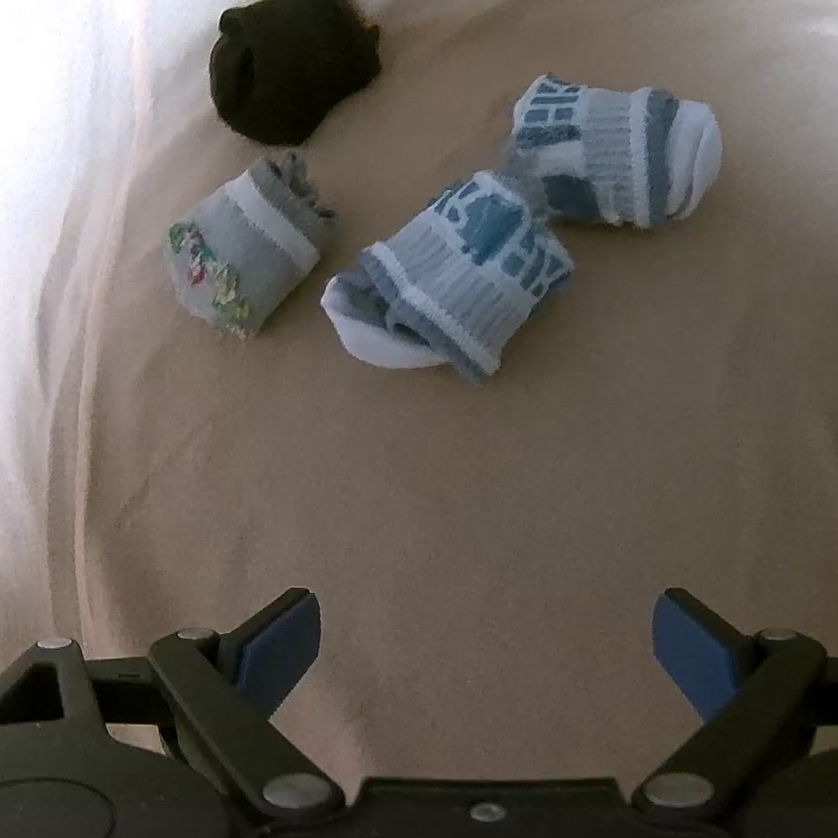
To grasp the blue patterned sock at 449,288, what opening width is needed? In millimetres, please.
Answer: 52 mm
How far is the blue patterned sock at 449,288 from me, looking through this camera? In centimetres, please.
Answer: 19.2 cm
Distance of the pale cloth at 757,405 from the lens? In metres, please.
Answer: 0.209 m
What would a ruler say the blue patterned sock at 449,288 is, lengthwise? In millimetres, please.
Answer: 72 mm
